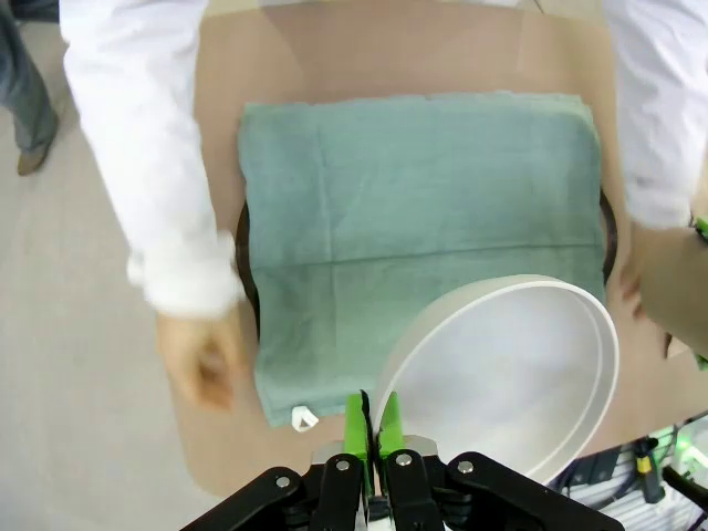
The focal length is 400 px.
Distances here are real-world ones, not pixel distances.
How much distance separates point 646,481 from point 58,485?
185.4cm

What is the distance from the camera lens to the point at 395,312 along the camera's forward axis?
0.429m

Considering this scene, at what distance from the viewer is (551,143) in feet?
1.419

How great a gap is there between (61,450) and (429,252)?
1.467m

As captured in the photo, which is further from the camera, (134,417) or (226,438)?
(134,417)

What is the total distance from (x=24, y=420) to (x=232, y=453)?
50.33 inches

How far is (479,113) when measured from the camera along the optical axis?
427 mm

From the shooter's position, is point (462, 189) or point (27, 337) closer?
point (462, 189)

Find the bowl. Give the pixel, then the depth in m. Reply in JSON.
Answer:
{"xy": [509, 376], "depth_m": 0.171}

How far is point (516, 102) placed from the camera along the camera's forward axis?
435 mm

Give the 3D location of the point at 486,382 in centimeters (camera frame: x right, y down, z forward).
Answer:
(6.3, 4.9, 17.1)

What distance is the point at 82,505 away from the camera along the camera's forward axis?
1.111 m

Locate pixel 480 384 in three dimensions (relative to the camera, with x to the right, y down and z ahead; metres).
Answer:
(0.060, 0.050, 0.171)

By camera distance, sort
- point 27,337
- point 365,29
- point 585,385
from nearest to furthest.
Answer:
point 585,385 < point 365,29 < point 27,337

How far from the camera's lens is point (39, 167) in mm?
1033

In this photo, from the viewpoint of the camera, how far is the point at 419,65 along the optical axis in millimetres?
417

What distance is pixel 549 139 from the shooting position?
17.03 inches

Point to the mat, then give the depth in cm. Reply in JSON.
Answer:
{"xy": [420, 199], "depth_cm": 41.8}

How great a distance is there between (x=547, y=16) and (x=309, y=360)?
56.0 centimetres
